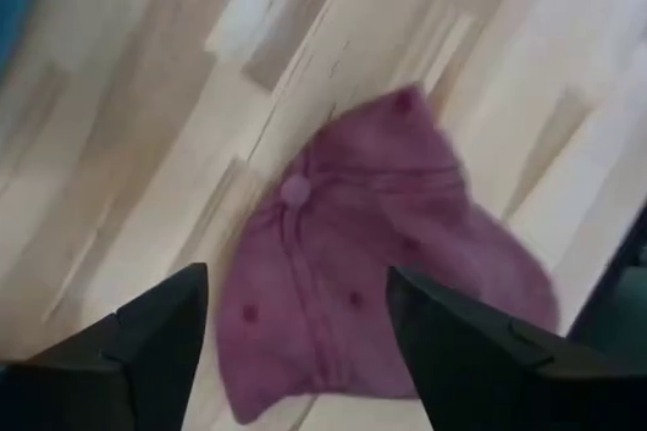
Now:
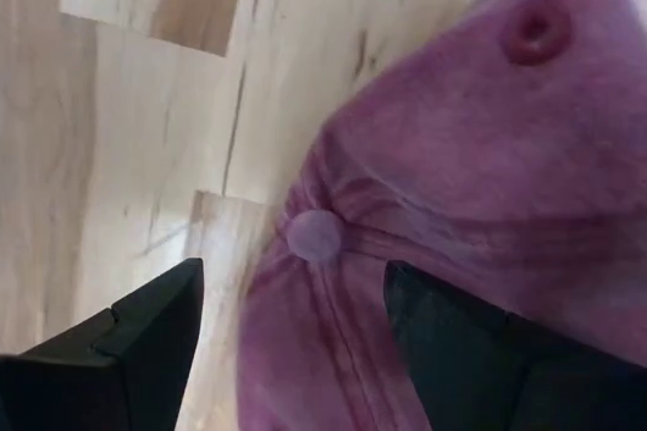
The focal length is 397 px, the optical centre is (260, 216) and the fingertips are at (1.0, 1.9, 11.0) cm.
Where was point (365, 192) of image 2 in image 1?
[327, 172]
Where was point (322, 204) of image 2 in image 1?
[303, 173]
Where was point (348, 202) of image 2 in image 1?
[317, 176]
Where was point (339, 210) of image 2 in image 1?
[311, 179]
